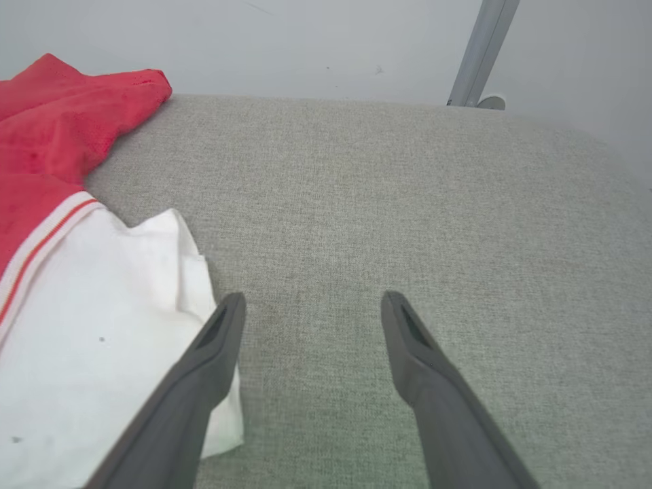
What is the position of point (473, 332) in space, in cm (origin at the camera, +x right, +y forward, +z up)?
(7.5, 17.7, -4.5)

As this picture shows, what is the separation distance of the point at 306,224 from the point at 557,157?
0.221 meters

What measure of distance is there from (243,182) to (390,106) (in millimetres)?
163

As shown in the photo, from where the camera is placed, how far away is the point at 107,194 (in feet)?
0.684

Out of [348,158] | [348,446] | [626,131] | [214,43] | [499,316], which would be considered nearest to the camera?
[348,446]

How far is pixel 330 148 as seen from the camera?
25.3 cm

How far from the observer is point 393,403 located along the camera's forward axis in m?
0.154

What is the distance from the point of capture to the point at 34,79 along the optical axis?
24.7cm

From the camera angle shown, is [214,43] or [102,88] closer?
[102,88]

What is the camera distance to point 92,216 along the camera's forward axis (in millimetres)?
175

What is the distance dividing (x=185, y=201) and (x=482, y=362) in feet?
0.625

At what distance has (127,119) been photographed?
0.807 feet

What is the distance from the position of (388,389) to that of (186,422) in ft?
0.364

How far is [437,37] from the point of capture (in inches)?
15.56

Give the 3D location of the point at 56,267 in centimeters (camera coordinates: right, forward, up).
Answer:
(-13.8, 16.1, -1.2)

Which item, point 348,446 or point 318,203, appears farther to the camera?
point 318,203

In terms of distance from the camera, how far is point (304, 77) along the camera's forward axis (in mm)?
428

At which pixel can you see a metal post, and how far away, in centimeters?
[481, 47], 45.7 centimeters
